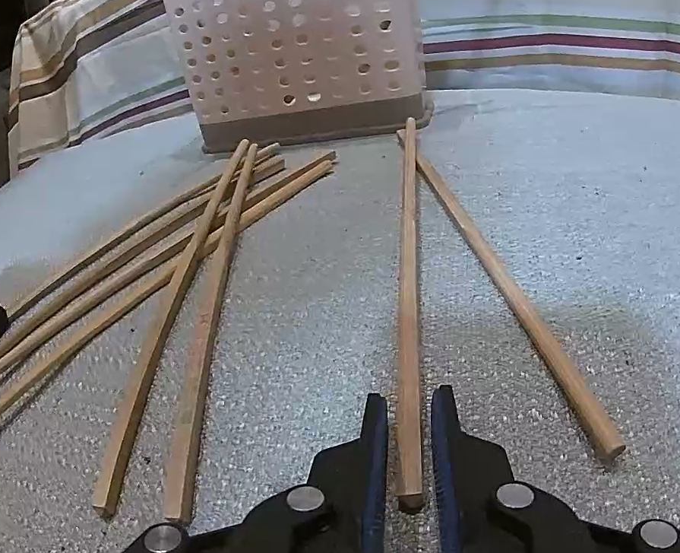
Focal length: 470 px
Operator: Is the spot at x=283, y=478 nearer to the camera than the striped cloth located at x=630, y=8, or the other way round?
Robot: The spot at x=283, y=478, by the look of it.
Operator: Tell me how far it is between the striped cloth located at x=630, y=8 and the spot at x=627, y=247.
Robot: Estimated: 0.349 m.
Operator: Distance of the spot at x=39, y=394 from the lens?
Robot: Somewhere near 0.174 m.
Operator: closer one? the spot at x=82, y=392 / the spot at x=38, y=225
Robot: The spot at x=82, y=392, I think.
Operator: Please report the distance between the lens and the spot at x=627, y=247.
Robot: About 0.165 m.
